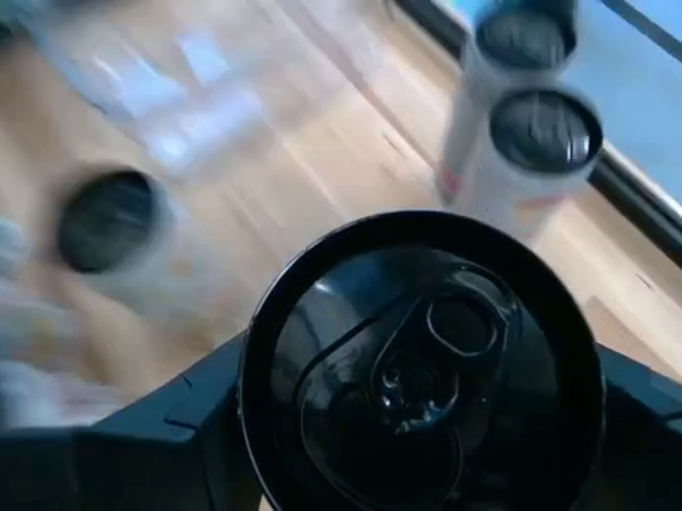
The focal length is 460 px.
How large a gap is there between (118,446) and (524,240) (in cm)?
25.8

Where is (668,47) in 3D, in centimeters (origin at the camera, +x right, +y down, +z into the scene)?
(114.4, -72.8, 154.7)

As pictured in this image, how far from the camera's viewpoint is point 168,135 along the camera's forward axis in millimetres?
418

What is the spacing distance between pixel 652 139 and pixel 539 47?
4.875 ft

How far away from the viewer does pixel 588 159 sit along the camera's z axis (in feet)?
0.69

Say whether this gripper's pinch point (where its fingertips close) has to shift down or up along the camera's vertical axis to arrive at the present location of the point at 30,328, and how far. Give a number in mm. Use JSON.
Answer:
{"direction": "down", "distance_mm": 28}

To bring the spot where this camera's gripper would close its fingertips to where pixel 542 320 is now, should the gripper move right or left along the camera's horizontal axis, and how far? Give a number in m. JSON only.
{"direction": "right", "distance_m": 0.019}

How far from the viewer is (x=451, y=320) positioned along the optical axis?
0.07 m

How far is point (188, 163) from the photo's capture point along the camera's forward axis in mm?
405

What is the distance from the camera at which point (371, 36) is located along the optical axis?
454 mm

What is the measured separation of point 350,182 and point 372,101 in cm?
8.9

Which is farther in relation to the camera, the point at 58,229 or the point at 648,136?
the point at 648,136

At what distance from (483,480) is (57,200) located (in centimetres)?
21.8

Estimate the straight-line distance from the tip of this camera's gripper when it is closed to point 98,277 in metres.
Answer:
0.15

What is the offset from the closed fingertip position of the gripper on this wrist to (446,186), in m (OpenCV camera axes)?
(0.068, -0.072, 0.246)

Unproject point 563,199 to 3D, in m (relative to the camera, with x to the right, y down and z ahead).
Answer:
(0.112, -0.028, 0.228)

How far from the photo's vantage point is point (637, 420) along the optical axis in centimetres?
6.2

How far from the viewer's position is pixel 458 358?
73 mm

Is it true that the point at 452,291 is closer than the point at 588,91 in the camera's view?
Yes

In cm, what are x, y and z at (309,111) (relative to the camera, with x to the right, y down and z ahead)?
(-2.9, -13.2, 42.1)

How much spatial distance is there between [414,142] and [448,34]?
0.406 feet

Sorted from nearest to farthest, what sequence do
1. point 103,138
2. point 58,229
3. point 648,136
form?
point 58,229
point 103,138
point 648,136

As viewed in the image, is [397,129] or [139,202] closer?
[139,202]

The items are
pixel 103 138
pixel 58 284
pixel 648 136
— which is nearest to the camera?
pixel 58 284

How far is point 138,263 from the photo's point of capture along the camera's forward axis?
206 millimetres

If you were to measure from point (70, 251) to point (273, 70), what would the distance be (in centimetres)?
30.1

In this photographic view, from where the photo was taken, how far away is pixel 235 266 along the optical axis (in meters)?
0.37
